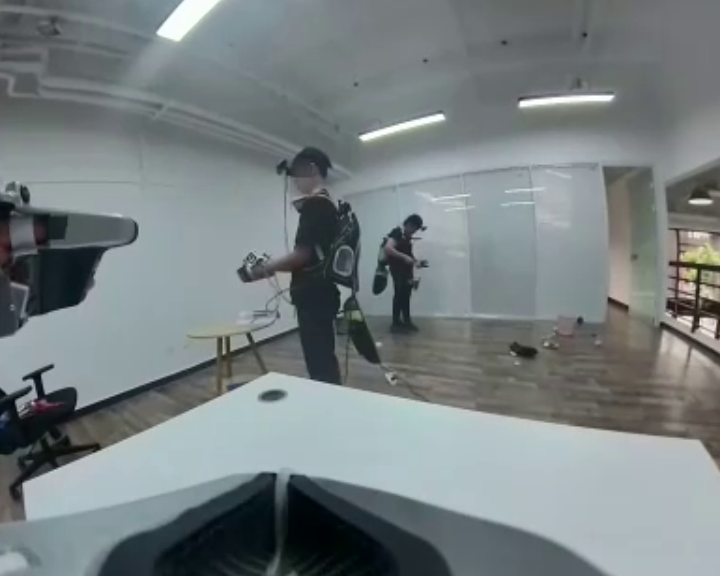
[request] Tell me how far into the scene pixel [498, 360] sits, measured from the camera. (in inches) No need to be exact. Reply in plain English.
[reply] In this image, the depth of pixel [498, 360] is roughly 104 in.
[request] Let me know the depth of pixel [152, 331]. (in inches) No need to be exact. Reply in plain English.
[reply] In this image, the depth of pixel [152, 331] is roughly 85 in.
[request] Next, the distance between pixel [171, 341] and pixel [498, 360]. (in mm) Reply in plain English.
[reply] The vector from pixel [171, 341] to pixel [498, 360] has a length of 3179 mm.
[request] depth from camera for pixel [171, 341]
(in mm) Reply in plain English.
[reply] The camera sees pixel [171, 341] at a depth of 2340 mm.
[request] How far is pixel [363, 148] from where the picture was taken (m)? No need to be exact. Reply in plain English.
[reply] The camera sees pixel [363, 148] at a depth of 4.95 m.
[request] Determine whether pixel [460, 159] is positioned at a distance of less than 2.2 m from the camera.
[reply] no
